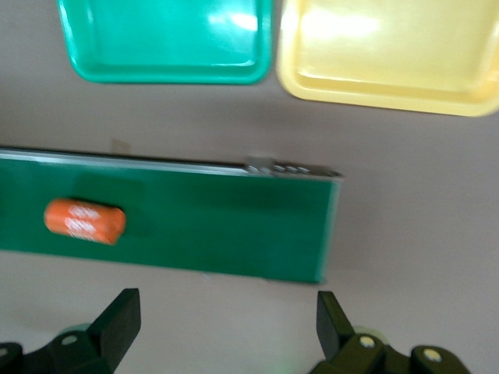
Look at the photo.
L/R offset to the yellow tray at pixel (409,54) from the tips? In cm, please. right by 20.1 centimetres
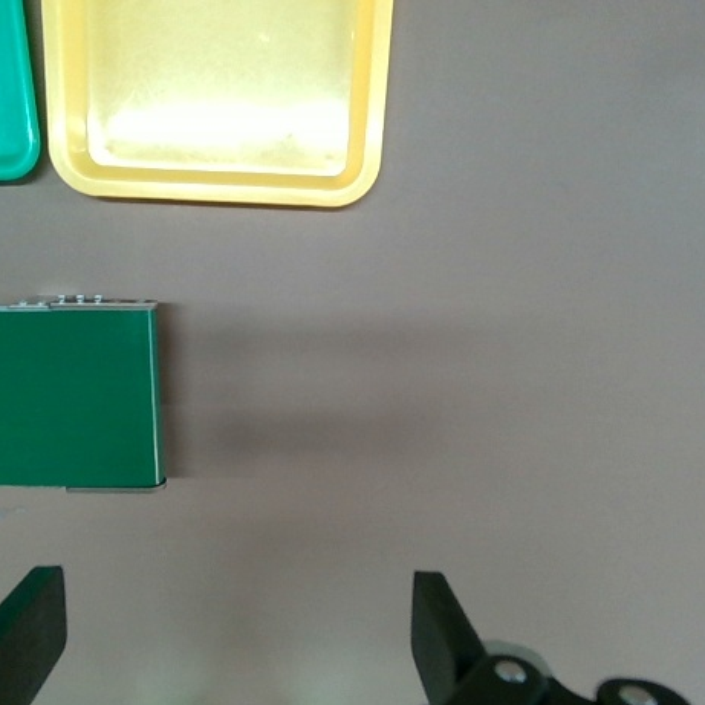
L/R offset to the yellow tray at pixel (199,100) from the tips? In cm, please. left by 5.5 centimetres
